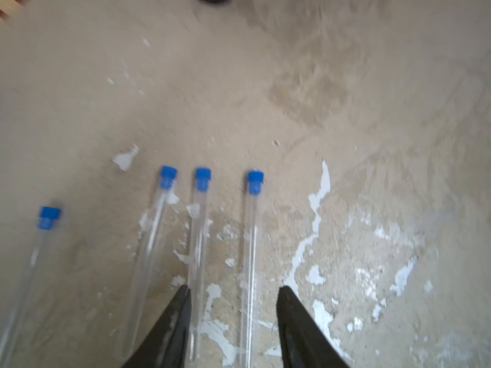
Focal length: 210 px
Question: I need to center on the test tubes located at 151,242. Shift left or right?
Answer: left

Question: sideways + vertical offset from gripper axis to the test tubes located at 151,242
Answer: left: 82 mm; down: 54 mm

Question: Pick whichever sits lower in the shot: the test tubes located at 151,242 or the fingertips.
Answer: the fingertips

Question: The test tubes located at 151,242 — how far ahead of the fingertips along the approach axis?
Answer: 94 mm

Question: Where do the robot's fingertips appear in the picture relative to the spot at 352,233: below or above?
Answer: below

